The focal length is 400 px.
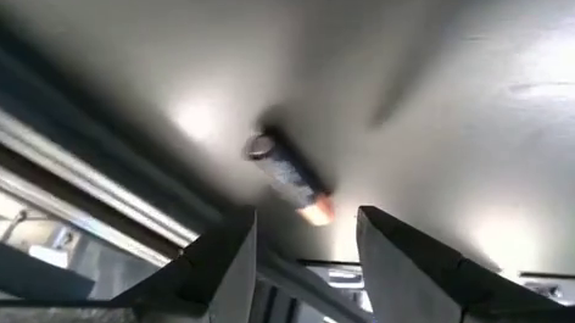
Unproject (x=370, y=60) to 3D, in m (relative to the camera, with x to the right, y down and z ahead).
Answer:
(0.018, -0.023, 0.088)

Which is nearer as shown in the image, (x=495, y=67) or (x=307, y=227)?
(x=495, y=67)

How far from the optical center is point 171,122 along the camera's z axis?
135 millimetres

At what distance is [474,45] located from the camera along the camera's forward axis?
7.8 cm

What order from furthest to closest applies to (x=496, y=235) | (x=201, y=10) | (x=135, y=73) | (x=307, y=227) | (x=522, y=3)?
1. (x=307, y=227)
2. (x=496, y=235)
3. (x=135, y=73)
4. (x=201, y=10)
5. (x=522, y=3)

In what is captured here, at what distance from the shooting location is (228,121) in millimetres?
126

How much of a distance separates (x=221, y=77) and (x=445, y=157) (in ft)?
0.221

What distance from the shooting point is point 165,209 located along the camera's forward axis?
6.17 inches

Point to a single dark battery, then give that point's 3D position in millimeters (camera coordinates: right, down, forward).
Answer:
(288,176), at (0, 4, 117)

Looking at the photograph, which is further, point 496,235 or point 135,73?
point 496,235

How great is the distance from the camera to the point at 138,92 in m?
0.124

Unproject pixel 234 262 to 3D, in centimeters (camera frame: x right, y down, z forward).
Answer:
(-1.0, 1.8, 7.2)

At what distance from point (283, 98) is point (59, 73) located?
75mm

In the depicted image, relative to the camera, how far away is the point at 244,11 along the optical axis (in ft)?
0.279

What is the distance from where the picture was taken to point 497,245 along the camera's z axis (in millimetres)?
157

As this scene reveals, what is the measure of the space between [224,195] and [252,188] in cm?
1.7

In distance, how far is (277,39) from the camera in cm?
9.0

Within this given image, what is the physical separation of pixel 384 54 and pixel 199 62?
0.049 m
